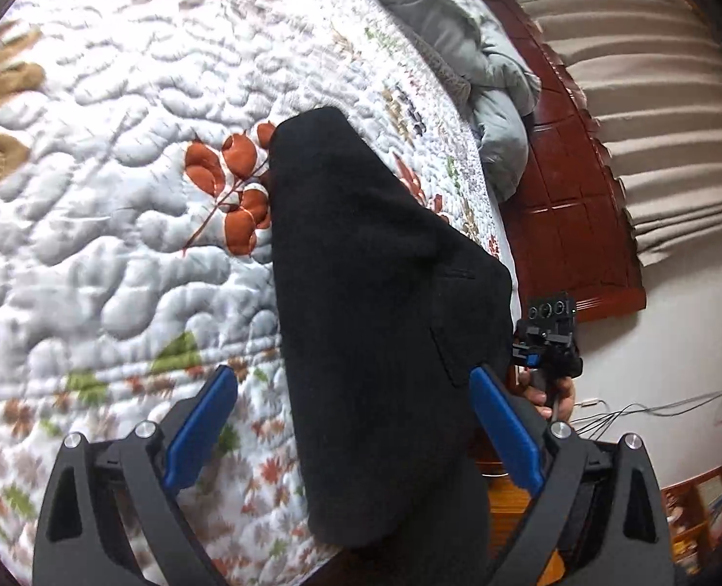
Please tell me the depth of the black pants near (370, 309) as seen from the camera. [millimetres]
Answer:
166
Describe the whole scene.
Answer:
A dark, folded piece of fabric that looks like clothing lies on a white quilted bedspread printed with leaves and flowers. Two gripper jaws with blue pads reach in from the bottom of the view. Behind the bed there is a reddish-brown wooden panel, a pale curtain, and a hand holding another black device.
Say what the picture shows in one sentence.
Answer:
A gripper with blue-padded jaws is held over a bed where a folded dark garment lies on a floral quilted cover.
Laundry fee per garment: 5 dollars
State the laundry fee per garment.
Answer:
The laundry fee is 5 dollars per garment.
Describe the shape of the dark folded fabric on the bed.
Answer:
It is a long, uneven shape that is narrow at the top and wider lower down.
